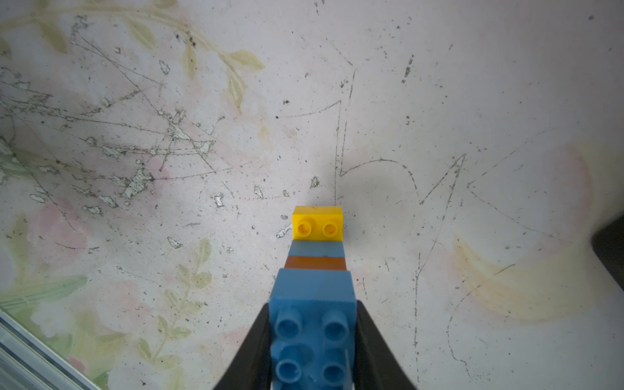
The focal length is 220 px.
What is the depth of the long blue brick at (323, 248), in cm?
12.6
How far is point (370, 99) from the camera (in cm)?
17.4
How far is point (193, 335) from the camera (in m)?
0.230
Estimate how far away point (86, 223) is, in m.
0.214
